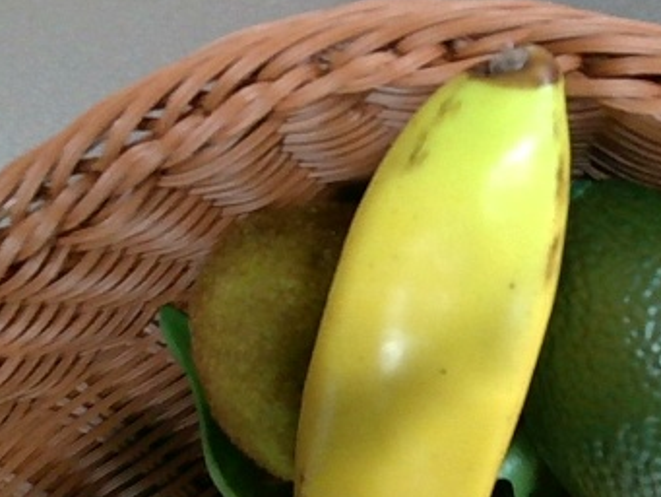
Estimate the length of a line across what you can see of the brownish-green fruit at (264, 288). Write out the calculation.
Real span ≈ 4.9 cm
Opposite edges: (231, 436), (284, 206)
Apparent span = √((284 - 231)² + (436 - 206)²) = 236 px
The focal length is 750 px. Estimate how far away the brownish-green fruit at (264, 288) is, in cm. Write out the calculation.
Depth = focal length · real span / apparent span = 750 · 4.9 / 236 = 15.6 cm
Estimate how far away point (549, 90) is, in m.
0.114
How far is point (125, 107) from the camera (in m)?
0.129
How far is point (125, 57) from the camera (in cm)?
19.2
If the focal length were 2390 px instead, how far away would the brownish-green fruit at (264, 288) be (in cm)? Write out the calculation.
Depth = focal length · real span / apparent span = 2390 · 4.9 / 236 = 49.6 cm
